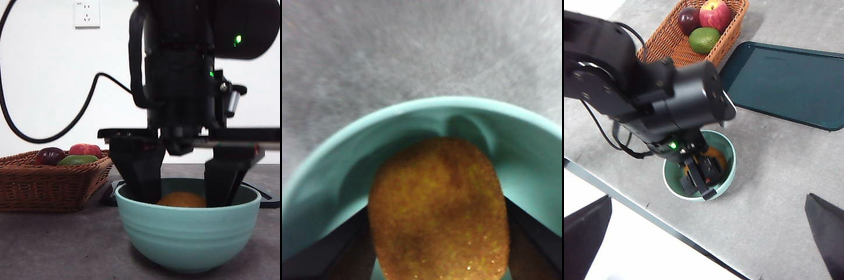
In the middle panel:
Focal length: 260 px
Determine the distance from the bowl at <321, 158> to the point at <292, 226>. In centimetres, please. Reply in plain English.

The bowl at <321, 158> and the point at <292, 226> sit about 2.6 centimeters from each other.

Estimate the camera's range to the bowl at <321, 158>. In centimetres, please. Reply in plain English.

Looking through the camera, the bowl at <321, 158> is about 9.4 centimeters away.

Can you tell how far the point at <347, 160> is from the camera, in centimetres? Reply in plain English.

The depth at the point at <347, 160> is 10.3 centimeters.

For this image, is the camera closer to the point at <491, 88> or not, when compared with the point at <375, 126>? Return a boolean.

False

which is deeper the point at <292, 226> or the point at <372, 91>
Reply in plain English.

Of the point at <292, 226> and the point at <372, 91>, the one with the larger depth is the point at <372, 91>.

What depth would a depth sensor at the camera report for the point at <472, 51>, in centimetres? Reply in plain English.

Measured from the camera, the point at <472, 51> is 12.5 centimeters away.

